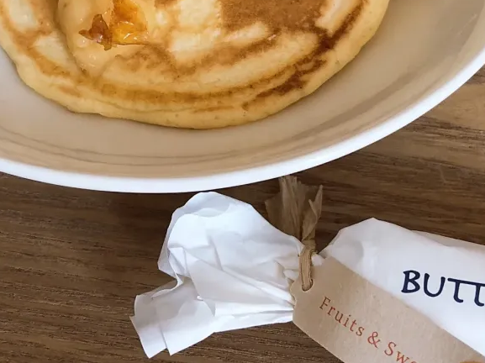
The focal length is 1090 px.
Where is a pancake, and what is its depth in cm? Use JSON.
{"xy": [188, 40], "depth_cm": 29.8}
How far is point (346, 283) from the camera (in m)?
0.27
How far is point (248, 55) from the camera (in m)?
0.29
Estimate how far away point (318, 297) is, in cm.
26.6
